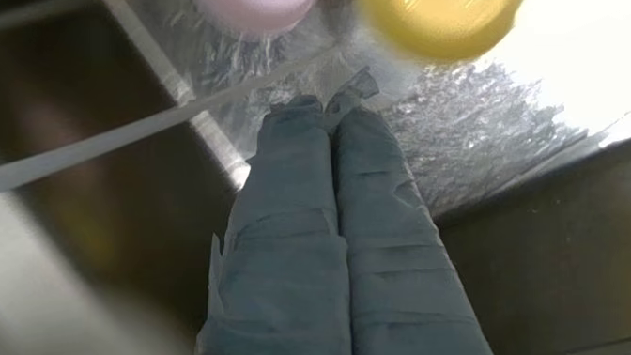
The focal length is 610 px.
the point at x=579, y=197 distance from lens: 0.48 meters.
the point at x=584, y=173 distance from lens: 0.49 meters.
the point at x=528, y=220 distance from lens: 0.49 meters.
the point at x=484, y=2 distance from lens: 0.45 meters.
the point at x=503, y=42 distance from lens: 0.48 meters.
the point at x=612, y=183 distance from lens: 0.47 meters.
